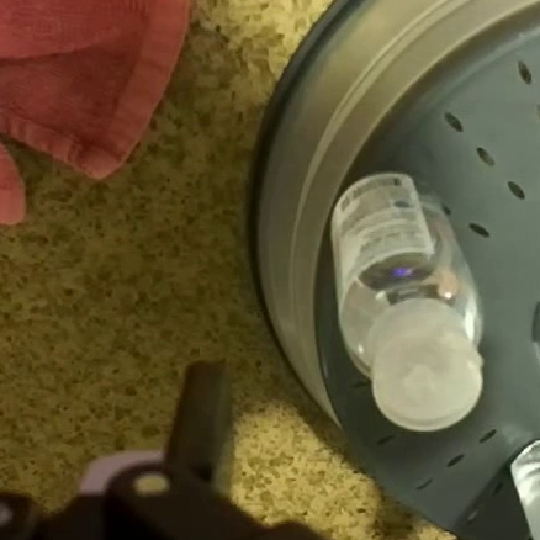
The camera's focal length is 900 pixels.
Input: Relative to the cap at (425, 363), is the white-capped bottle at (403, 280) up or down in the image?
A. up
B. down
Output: A
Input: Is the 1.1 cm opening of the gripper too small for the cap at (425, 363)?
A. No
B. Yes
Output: B
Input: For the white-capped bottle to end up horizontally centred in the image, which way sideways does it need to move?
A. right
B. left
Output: B
